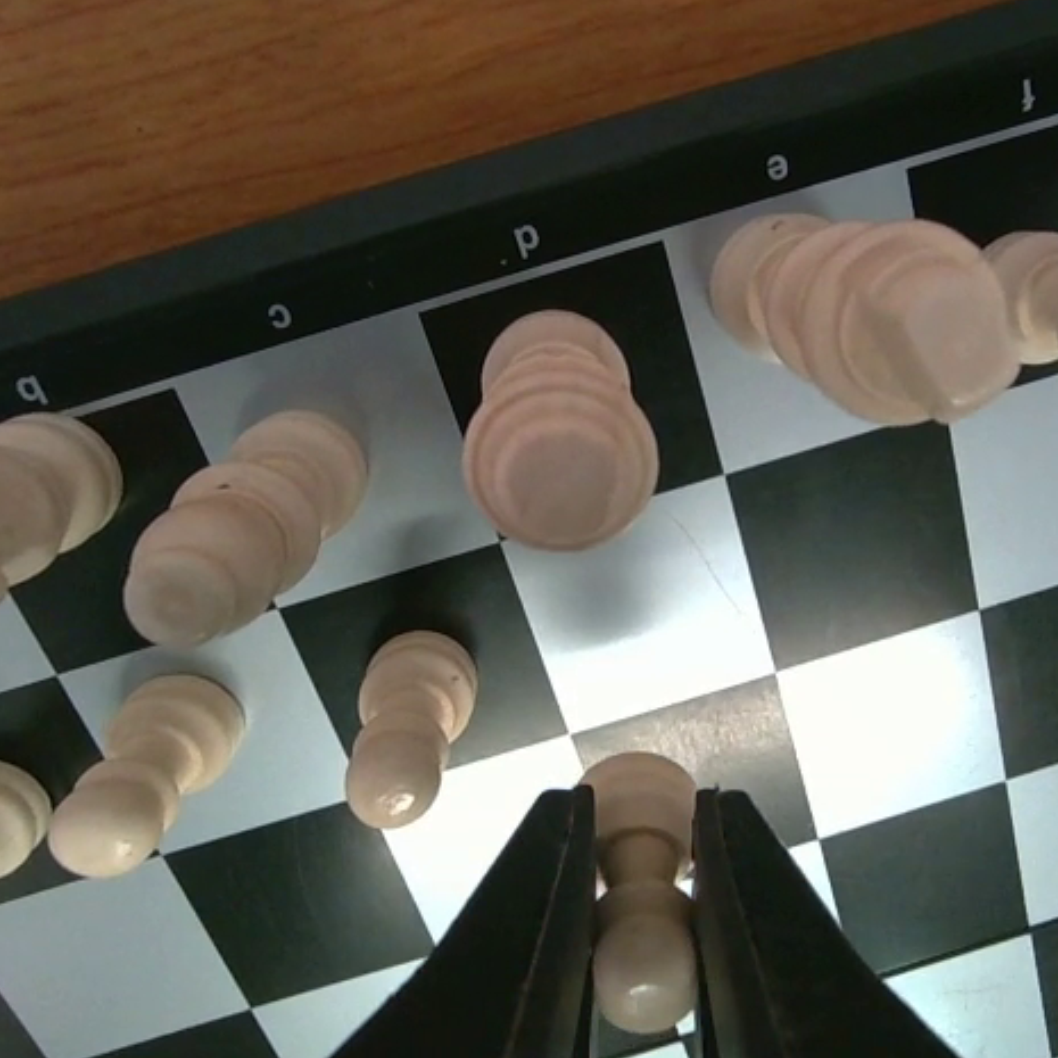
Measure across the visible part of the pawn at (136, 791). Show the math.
Actual size ≈ 2.8 cm
Endpoints: (82, 874), (211, 681)
Size in pixels = √((211 - 82)² + (874 - 681)²) = 232 px
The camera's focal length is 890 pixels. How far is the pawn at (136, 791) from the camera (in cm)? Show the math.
Depth = focal length × actual size / size in pixels = 890 × 2.8 / 232 = 10.7 cm
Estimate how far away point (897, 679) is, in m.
0.133
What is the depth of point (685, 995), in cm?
8.1
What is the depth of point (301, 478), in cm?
9.9
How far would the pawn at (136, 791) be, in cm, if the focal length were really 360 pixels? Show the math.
Depth = focal length × actual size / size in pixels = 360 × 2.8 / 232 = 4.3 cm
